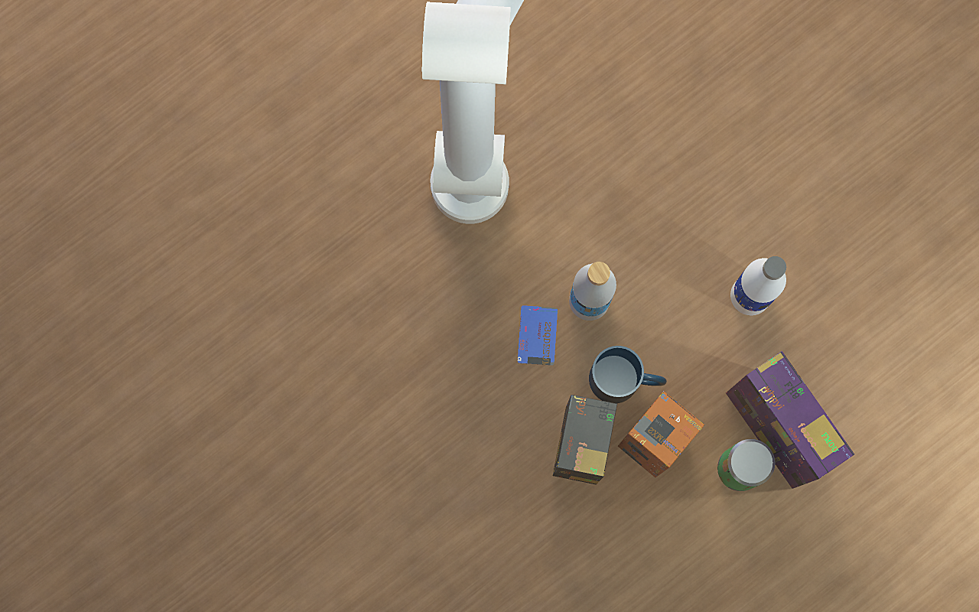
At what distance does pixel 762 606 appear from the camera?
2605 mm

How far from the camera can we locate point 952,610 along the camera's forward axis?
8.547ft

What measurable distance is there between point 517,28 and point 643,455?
690 mm

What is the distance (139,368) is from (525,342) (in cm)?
56.9

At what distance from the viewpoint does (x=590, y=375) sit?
8.561 feet

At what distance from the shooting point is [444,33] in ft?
6.68

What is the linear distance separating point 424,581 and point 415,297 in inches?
16.37

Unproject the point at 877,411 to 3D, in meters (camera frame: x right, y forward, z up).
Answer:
(0.569, 2.652, -0.154)

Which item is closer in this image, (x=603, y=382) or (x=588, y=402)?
(x=588, y=402)

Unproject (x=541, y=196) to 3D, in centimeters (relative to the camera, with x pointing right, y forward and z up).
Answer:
(7.7, 270.2, 16.4)

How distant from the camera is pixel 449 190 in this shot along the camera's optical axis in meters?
2.55

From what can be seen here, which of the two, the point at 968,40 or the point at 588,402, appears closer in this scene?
the point at 588,402

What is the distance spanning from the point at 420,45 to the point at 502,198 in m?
0.28

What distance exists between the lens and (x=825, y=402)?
2.65 meters

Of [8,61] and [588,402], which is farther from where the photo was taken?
[8,61]

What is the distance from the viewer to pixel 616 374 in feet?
8.71

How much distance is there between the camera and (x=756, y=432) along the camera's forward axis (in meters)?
2.62
